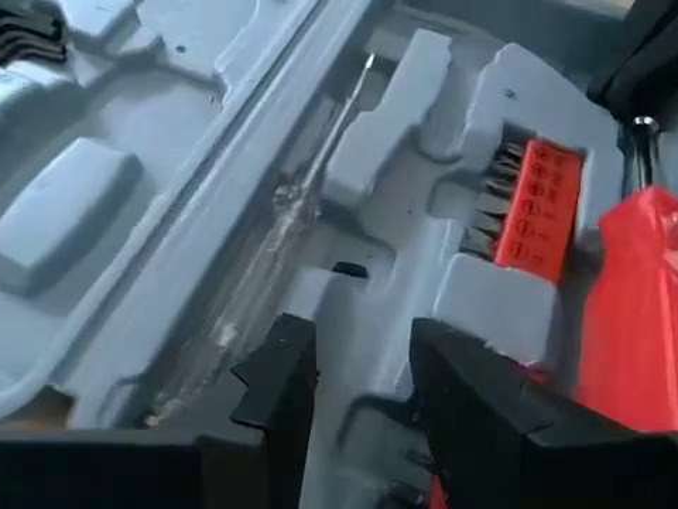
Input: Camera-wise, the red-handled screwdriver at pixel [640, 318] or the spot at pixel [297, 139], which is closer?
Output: red-handled screwdriver at pixel [640, 318]
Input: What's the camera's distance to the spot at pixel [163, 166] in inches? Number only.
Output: 5.3
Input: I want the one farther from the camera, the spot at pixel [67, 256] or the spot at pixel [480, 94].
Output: spot at pixel [480, 94]
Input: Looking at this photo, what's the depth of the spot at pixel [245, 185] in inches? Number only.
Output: 4.6
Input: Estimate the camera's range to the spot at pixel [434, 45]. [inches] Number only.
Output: 6.0
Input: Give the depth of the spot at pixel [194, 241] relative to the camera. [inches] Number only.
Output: 4.3
